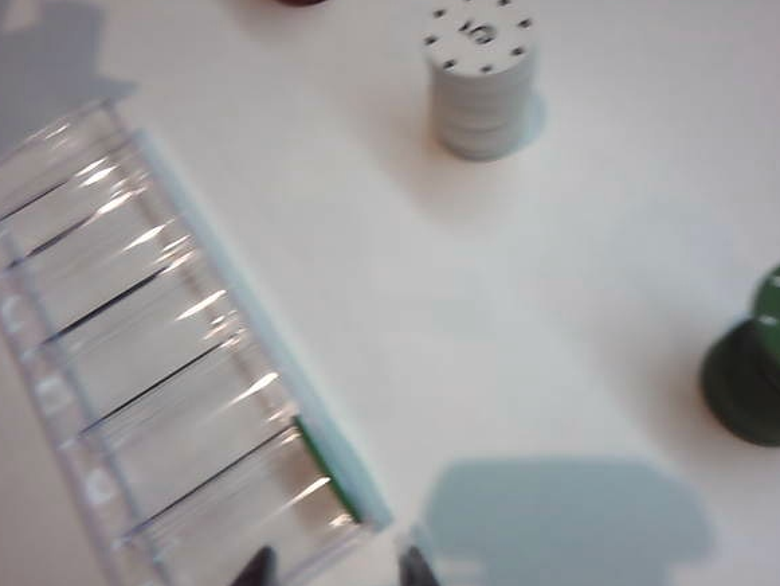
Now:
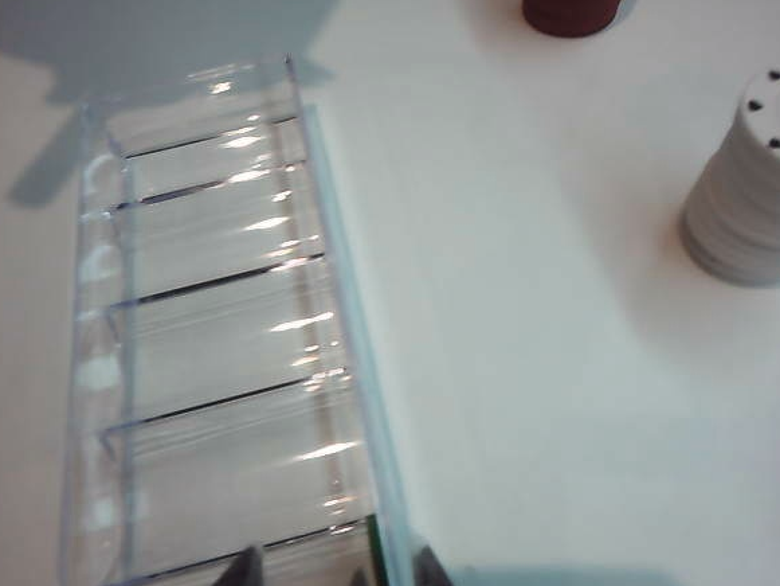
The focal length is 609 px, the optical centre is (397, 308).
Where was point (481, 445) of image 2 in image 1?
[357, 344]
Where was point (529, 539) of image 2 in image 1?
[405, 391]
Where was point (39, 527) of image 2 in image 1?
[58, 518]
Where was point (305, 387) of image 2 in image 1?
[219, 350]
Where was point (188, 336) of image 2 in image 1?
[114, 346]
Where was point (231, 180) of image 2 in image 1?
[99, 213]
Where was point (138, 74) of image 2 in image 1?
out of view
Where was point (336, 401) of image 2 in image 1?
[248, 354]
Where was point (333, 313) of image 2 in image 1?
[222, 290]
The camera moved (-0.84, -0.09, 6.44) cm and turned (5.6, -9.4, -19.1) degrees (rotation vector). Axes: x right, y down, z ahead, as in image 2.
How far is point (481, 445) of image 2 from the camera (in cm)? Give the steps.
In image 1: (357, 344)
Lens distortion: small
With the camera's turn undone = (357, 344) rotated by (-5.6, 9.4, 19.1) degrees = (436, 405)
Disparity in x = 436 - 481 = -45 px
Pixels from centre = 436 - 397 = 39 px
Depth = (focal length * move right - pixels from centre * move ahead) / disparity = (609 * (-0.84) - 39 * 6.44) / (-45) = (-511.56 - 251.16) / (-45) = -762.72 / (-45) = 16.9 cm
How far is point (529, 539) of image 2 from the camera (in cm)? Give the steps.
In image 1: (405, 391)
Lens distortion: small
With the camera's turn undone = (405, 391) rotated by (-5.6, 9.4, 19.1) degrees = (467, 468)
Disparity in y = 468 - 539 = -71 px
Pixels from centre = 468 - 308 = 160 px
Depth = (focal length * move down - pixels from centre * move ahead) / disparity = (609 * (-0.09) - 160 * 6.44) / (-71) = (-54.81 - 1030.4) / (-71) = -1085.21 / (-71) = 15.3 cm
